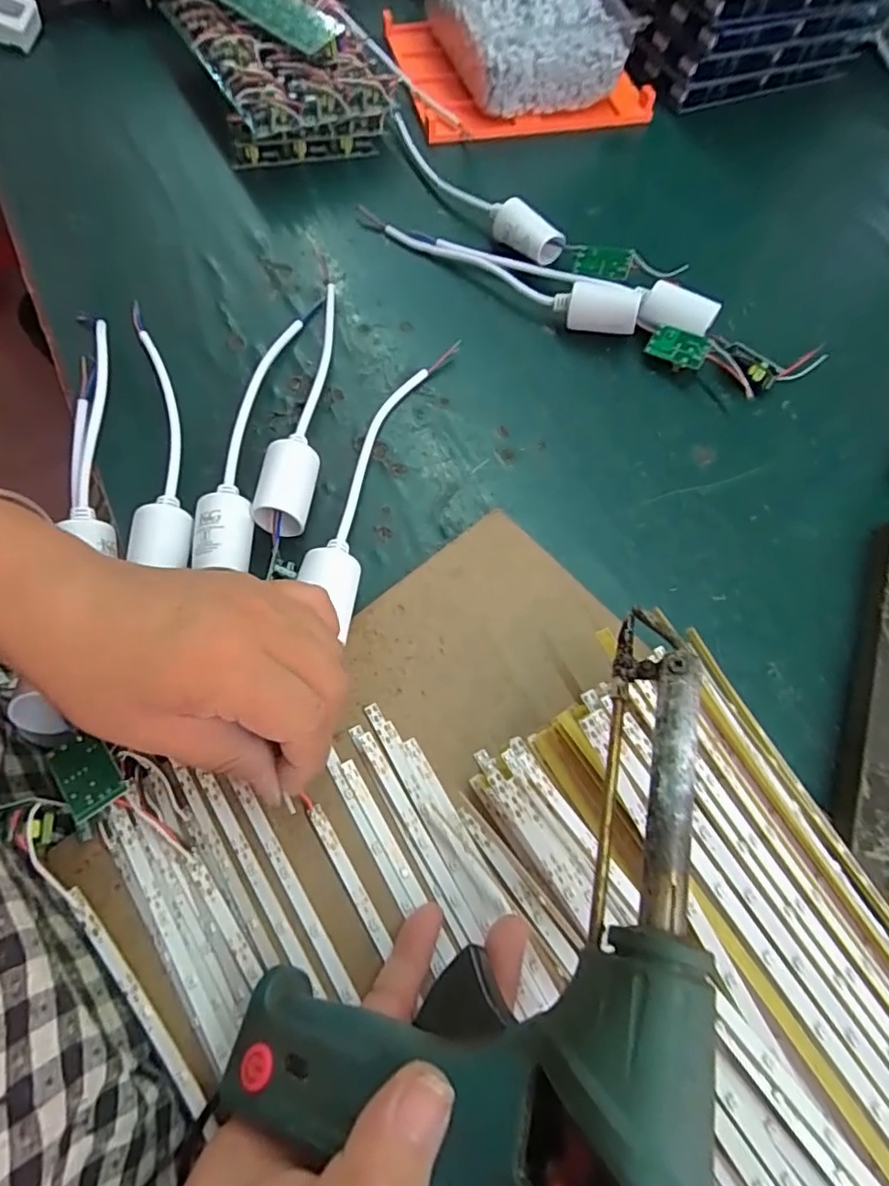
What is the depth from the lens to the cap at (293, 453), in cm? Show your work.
Opposite edges: (334, 284), (272, 532)
Real span parallel to the image plane ≈ 14.6 cm
Span in pixels = √((334 - 272)² + (532 - 284)²) = 256 px
Focal length ≈ 580 px
Depth = focal length × real span / span in pixels = 580 × 14.6 / 256 = 33.1 cm
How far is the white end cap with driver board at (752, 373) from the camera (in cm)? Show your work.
Opposite edges: (643, 295), (814, 371)
Real span parallel to the image plane ≈ 11.8 cm
Span in pixels = √((814 - 643)² + (371 - 295)²) = 187 px
Depth = focal length × real span / span in pixels = 580 × 11.8 / 187 = 36.6 cm
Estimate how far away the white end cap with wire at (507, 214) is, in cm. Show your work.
Opposite edges: (391, 120), (556, 260)
Real span parallel to the image plane ≈ 15.5 cm
Span in pixels = √((556 - 391)² + (260 - 120)²) = 216 px
Depth = focal length × real span / span in pixels = 580 × 15.5 / 216 = 41.6 cm
